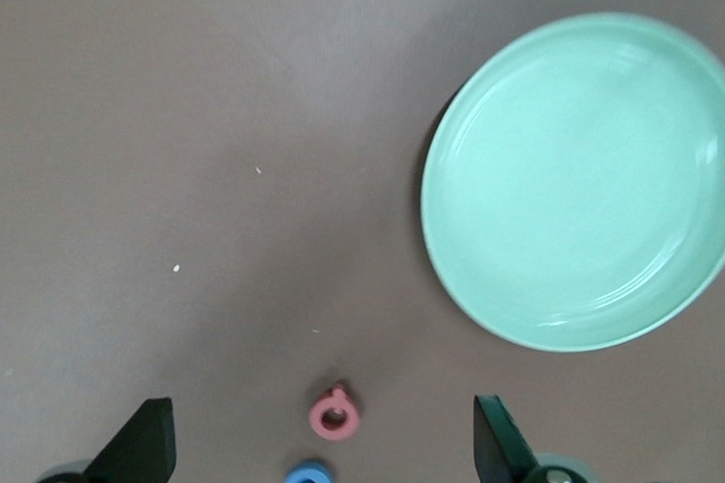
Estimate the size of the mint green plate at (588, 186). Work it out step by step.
Real size ≈ 20.0 cm
Opposite edges: (462, 308), (714, 57)
Apparent size = √((714 - 462)² + (308 - 57)²) = 356 px
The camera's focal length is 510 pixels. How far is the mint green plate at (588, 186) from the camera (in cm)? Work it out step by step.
Depth = focal length · real size / apparent size = 510 · 20.0 / 356 = 28.7 cm
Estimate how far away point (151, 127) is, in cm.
30.0
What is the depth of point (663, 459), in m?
0.369
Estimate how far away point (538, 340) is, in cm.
31.8
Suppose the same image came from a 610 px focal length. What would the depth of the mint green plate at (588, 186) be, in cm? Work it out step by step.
Depth = focal length · real size / apparent size = 610 · 20.0 / 356 = 34.3 cm
